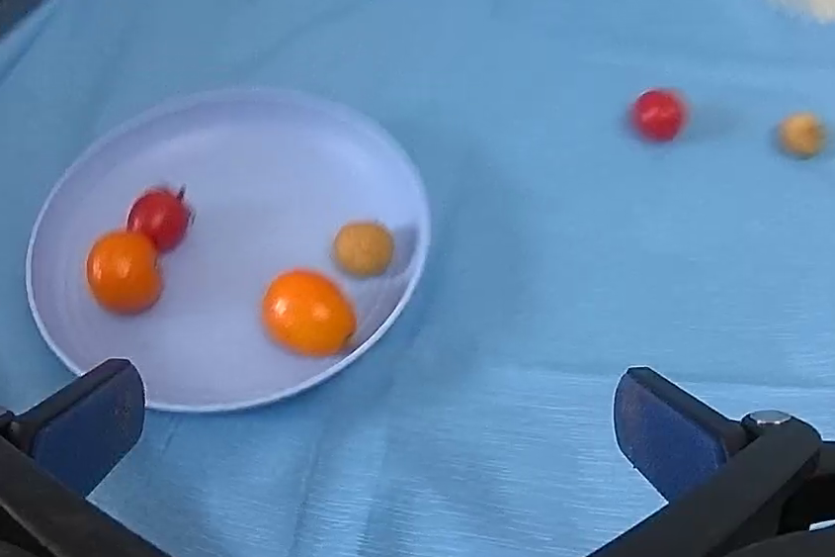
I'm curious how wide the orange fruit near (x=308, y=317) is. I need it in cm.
approx. 4.1cm

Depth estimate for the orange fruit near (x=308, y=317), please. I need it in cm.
approx. 30.5cm

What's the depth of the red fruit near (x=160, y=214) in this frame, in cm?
approx. 35.0cm

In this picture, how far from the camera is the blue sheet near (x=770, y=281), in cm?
approx. 33.4cm

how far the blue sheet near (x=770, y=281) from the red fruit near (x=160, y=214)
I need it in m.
approx. 0.305m

